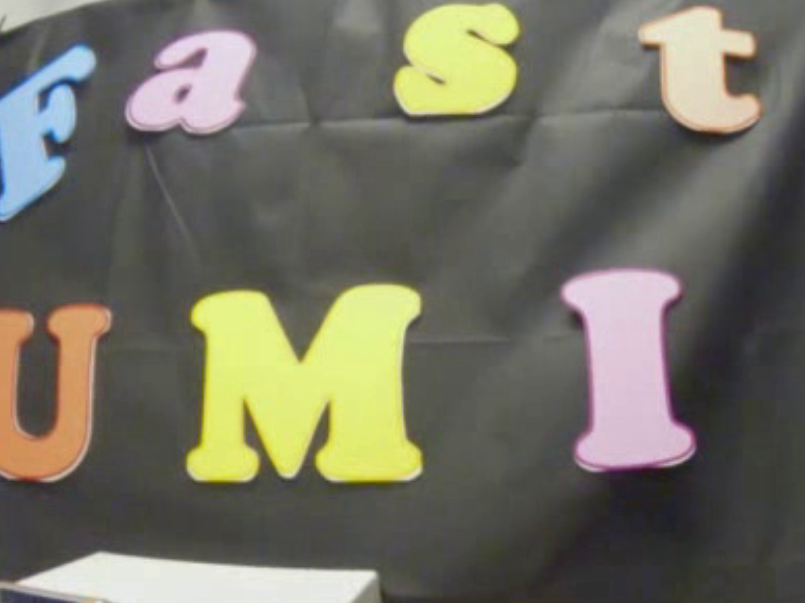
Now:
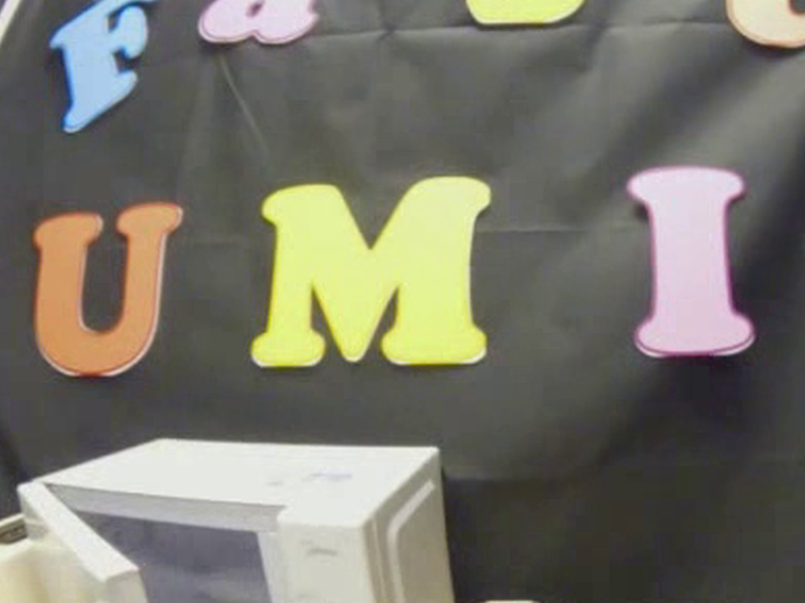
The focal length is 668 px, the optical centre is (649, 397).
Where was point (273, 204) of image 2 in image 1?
[202, 310]
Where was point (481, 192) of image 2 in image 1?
[411, 300]
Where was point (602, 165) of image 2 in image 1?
[535, 267]
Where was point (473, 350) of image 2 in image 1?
[408, 467]
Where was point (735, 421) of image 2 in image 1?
[680, 529]
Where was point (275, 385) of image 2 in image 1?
[211, 499]
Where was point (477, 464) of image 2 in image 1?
[418, 582]
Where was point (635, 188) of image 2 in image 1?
[569, 293]
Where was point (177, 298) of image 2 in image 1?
[110, 405]
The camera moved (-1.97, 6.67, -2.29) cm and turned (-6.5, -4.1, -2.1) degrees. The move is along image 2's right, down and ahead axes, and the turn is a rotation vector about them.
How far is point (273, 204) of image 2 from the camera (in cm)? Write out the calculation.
In image 1: (202, 310)
Lens distortion: too large to triangulate
Depth by eye ≈ 84.7 cm
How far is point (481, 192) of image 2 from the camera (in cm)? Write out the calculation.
In image 1: (411, 300)
Lens distortion: too large to triangulate
Depth by eye ≈ 89.5 cm
